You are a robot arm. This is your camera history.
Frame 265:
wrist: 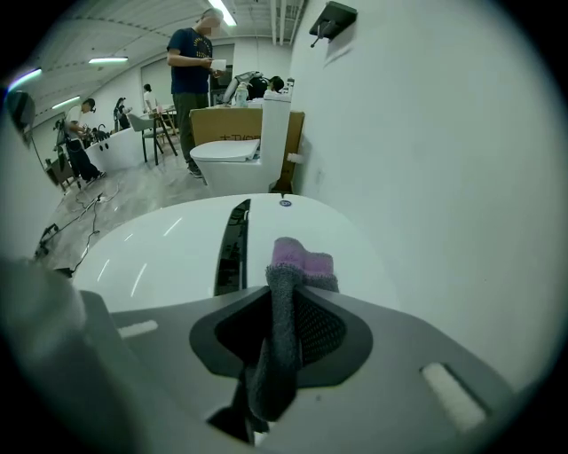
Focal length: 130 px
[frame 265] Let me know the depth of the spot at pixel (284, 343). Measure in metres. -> 0.081
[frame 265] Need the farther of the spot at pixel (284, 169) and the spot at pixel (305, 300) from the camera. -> spot at pixel (284, 169)
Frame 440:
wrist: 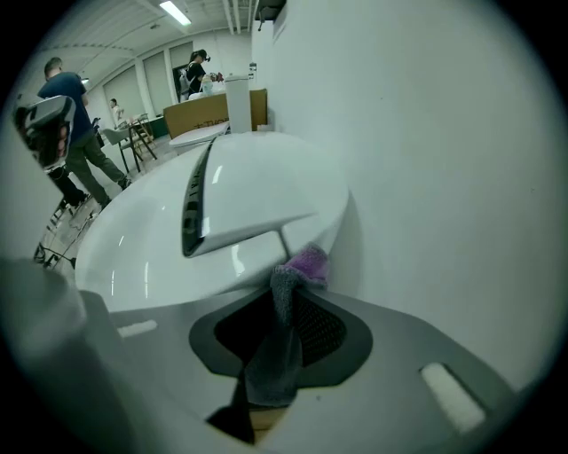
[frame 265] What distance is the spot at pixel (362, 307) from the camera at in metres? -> 0.063
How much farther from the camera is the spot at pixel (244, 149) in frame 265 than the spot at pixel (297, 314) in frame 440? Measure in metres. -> 0.633
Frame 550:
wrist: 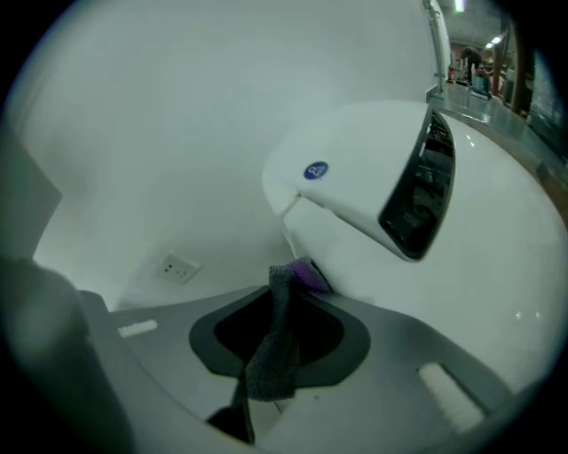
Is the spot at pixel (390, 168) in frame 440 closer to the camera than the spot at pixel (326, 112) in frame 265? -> Yes.
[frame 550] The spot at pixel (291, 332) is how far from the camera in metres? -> 0.092
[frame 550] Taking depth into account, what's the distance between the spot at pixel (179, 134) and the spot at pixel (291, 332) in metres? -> 0.287
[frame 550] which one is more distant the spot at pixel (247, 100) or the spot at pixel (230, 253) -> spot at pixel (230, 253)
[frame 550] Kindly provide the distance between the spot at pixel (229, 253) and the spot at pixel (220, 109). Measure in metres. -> 0.301
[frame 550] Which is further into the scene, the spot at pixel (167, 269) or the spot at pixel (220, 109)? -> spot at pixel (167, 269)
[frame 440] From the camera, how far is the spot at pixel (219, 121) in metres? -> 0.867
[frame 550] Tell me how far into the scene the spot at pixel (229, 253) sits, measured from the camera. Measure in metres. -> 0.316
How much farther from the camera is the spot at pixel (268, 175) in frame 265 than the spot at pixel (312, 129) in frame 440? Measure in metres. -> 0.454
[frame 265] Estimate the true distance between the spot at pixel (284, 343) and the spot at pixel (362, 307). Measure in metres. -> 0.065
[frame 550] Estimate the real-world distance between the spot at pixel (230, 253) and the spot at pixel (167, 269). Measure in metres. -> 0.156
